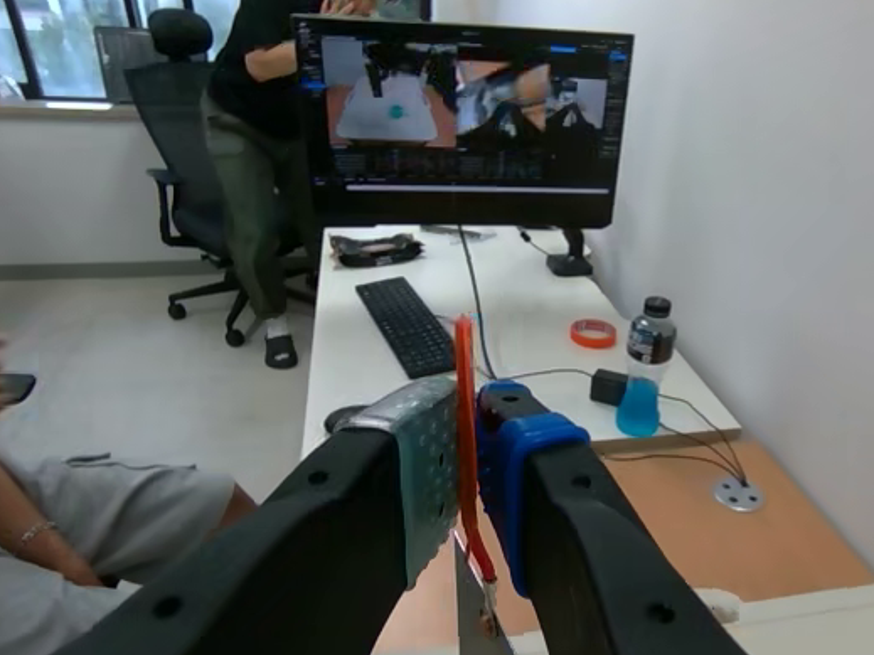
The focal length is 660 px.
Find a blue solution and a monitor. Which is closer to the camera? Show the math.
Blue solution: pixel (637, 411), depth ~ 102.9 cm
Monitor: pixel (440, 123), depth ~ 120.3 cm
Comparison: 102.9 < 120.3
Closer to the camera: blue solution
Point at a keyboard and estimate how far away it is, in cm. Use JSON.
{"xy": [413, 334], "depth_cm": 122.7}
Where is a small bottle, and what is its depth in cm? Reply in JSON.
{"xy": [652, 334], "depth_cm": 94.0}
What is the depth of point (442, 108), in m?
1.19
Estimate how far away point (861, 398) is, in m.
0.84
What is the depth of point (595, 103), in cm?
122.2
